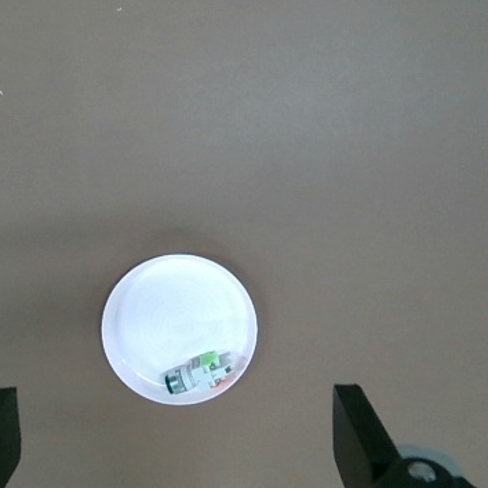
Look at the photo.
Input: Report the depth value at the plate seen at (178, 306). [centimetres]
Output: 64.2 cm
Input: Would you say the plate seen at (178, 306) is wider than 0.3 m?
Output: no
